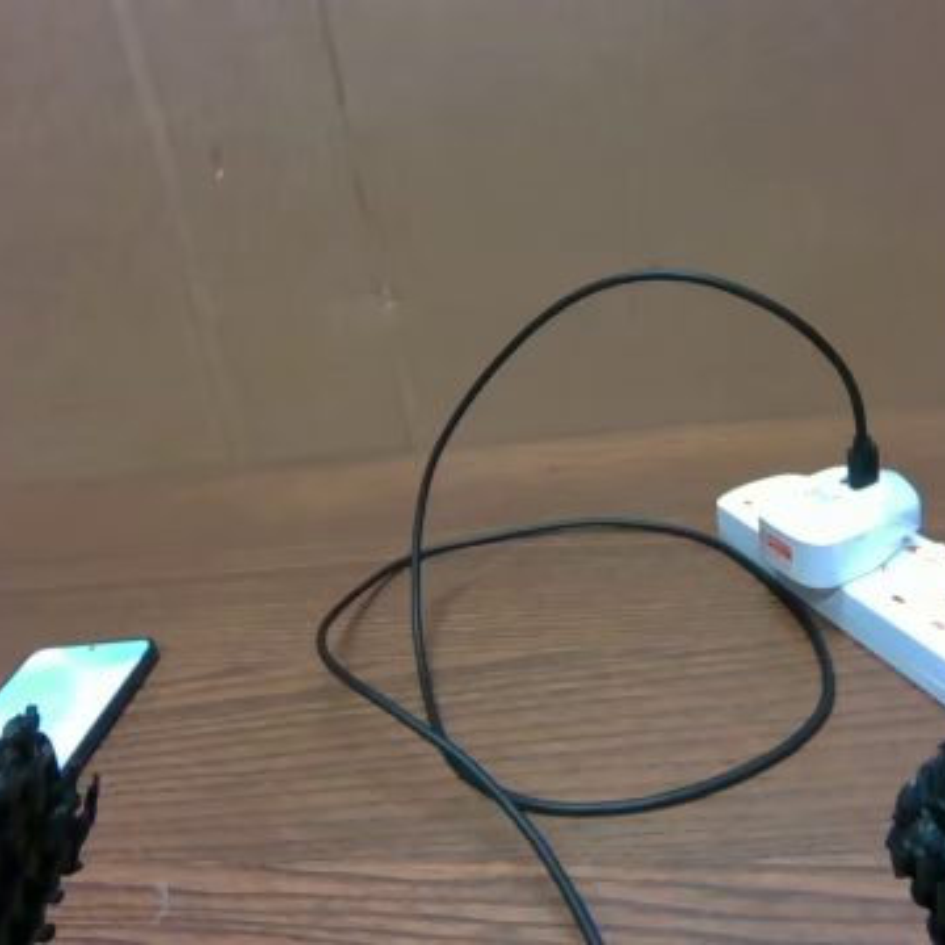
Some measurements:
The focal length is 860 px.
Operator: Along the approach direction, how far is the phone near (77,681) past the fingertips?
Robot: Approximately 0.278 m.
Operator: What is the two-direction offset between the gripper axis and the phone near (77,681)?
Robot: It's 0.224 m left and 0.209 m down in the gripper's frame.
